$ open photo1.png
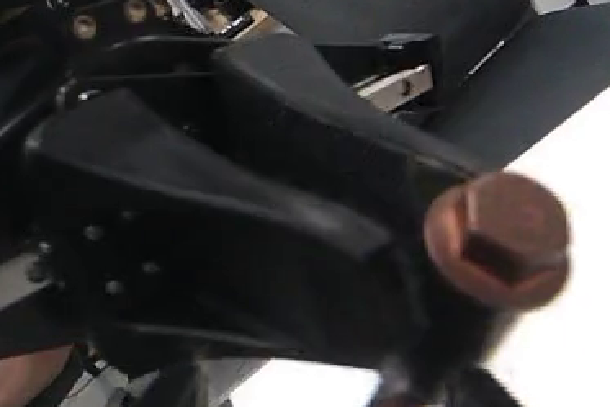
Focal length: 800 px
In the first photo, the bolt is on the right.
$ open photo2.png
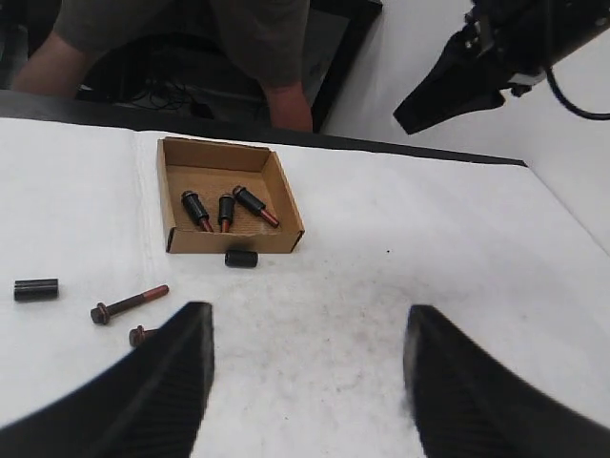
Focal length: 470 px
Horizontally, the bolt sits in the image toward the left.
